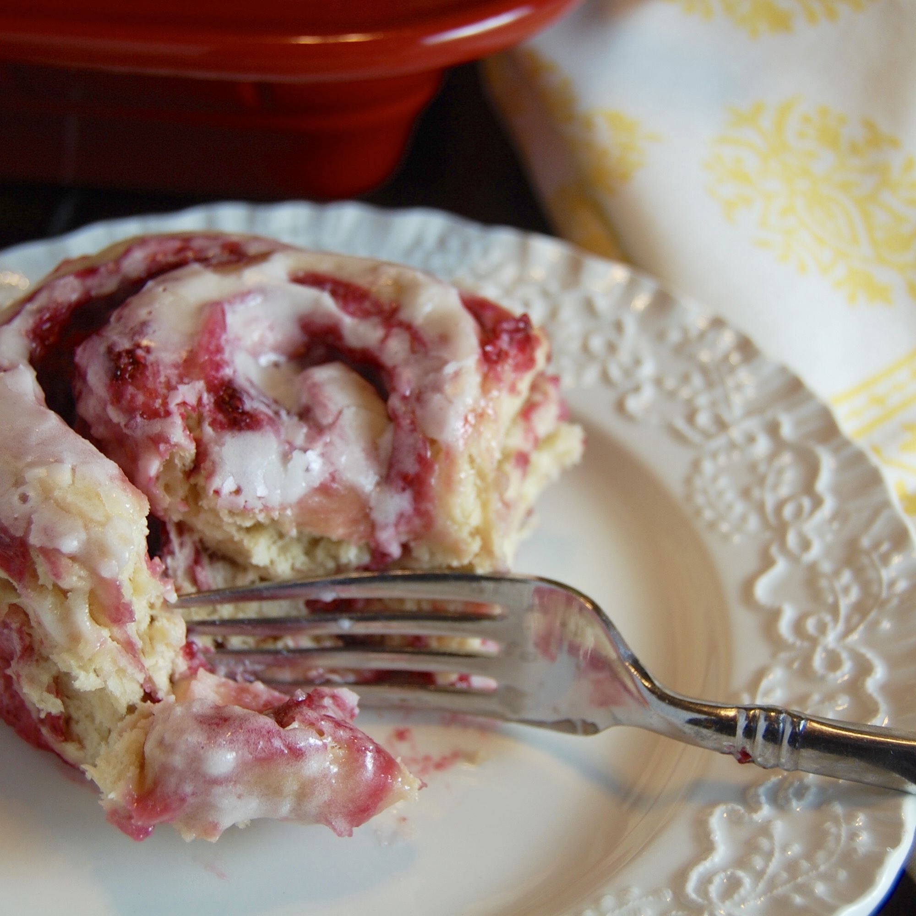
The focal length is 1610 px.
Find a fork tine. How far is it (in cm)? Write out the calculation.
Location: (373, 589)
Edges: (172, 605), (529, 583)
Apparent size = √((529 - 172)² + (605 - 583)²) = 358 px
Real size ≈ 5.2 cm
Depth = focal length × real size / apparent size = 1610 × 5.2 / 358 = 23.4 cm
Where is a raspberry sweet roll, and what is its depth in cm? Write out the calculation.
Location: (325, 414)
Edges: (76, 384), (578, 447)
Apparent size = √((578 - 76)² + (447 - 384)²) = 506 px
Real size ≈ 7.5 cm
Depth = focal length × real size / apparent size = 1610 × 7.5 / 506 = 23.9 cm
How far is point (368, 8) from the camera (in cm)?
28.7
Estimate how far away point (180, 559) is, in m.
0.241
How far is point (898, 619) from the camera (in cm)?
24.7
